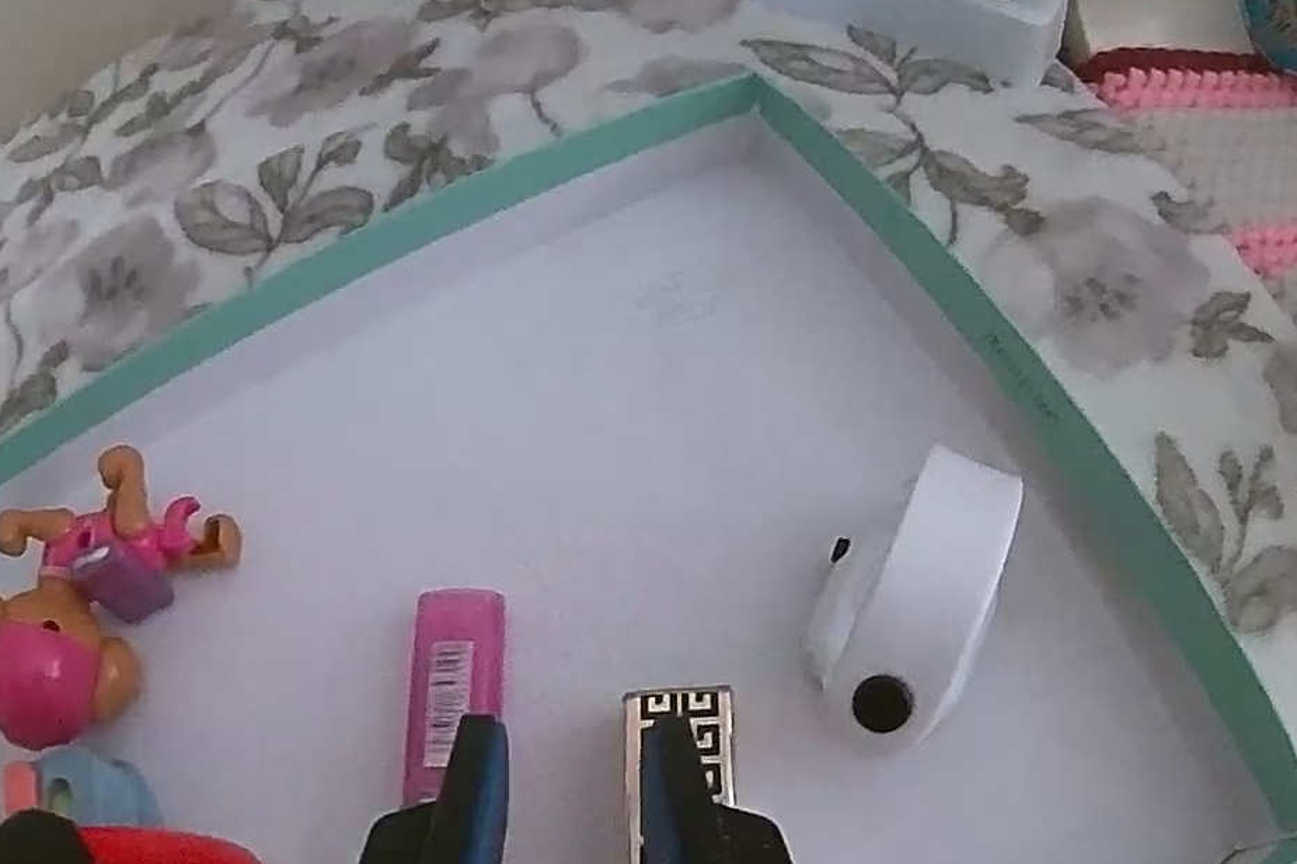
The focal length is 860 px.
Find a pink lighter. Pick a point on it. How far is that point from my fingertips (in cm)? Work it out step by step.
Where the fingertips would meet: pixel (570, 752), depth ≈ 12.9 cm
Pink lighter: pixel (459, 624), depth ≈ 18.1 cm
Ahead = object depth - fingertip depth = 18.1 - 12.9 = 5.2 cm
Right of the fingertips ≈ -2.3 cm
Down from the fingertips ≈ -1.3 cm
Distance = √(ahead² + right² + down²) = √(5.2² + (-2.3)² + (-1.3)²) = 5.8 cm
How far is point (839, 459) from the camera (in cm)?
19.2
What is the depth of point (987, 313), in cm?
17.2
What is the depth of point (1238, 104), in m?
0.23
